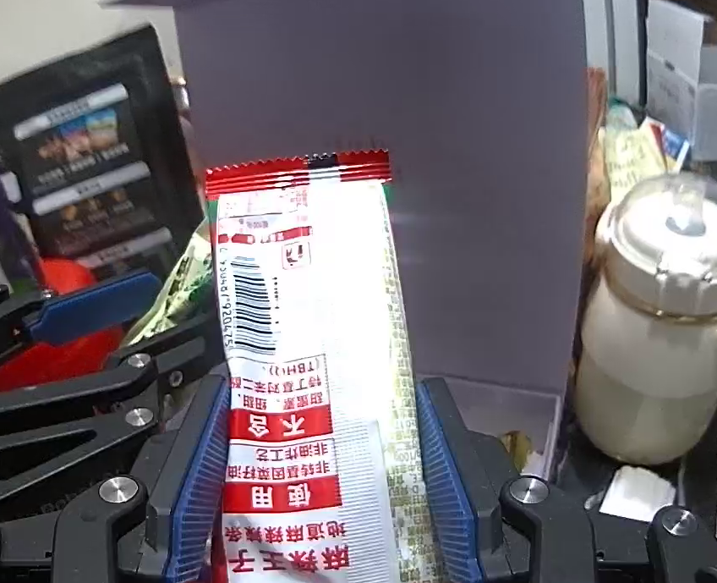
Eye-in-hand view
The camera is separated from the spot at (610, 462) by 29 cm.
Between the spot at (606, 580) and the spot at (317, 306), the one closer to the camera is the spot at (606, 580).
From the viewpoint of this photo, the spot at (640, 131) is 50 cm away.
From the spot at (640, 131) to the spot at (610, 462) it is 38 cm.
